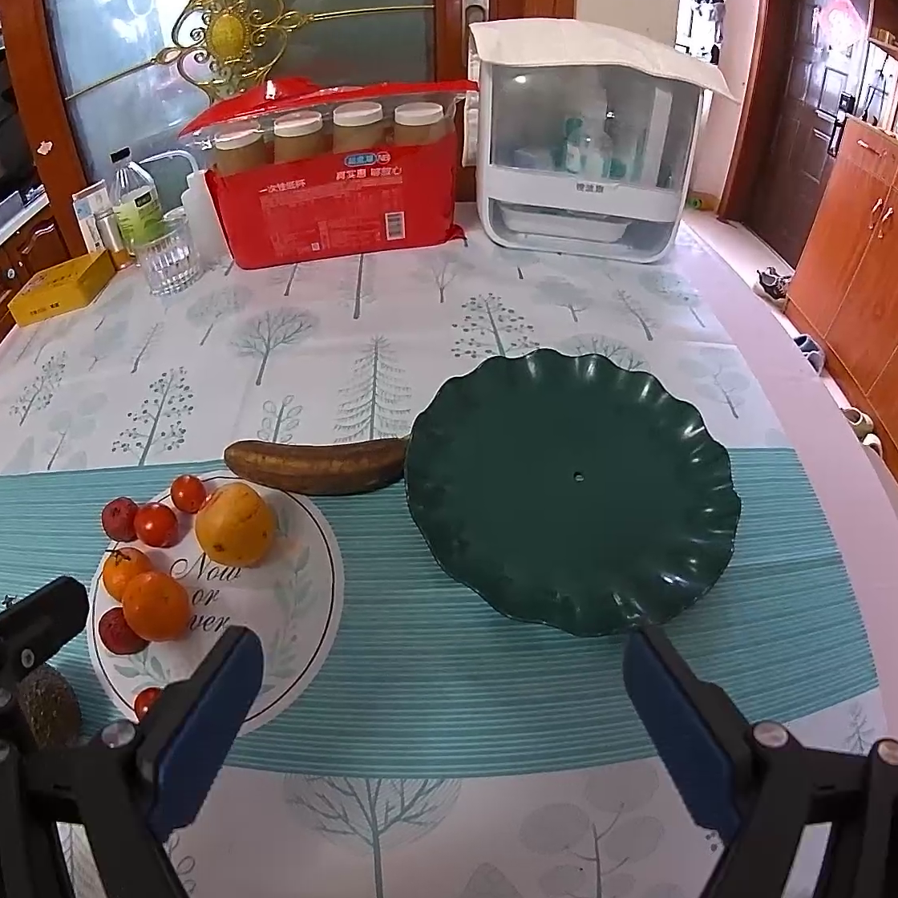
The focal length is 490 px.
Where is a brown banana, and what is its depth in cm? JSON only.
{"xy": [341, 469], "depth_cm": 32.3}
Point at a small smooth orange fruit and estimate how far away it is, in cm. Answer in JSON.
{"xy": [233, 523], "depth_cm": 28.1}
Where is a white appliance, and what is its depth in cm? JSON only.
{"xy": [590, 115], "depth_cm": 41.0}
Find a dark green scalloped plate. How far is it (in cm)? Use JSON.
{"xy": [563, 487], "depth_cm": 33.8}
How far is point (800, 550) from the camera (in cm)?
31.1
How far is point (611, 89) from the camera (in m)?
0.38
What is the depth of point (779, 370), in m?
0.43
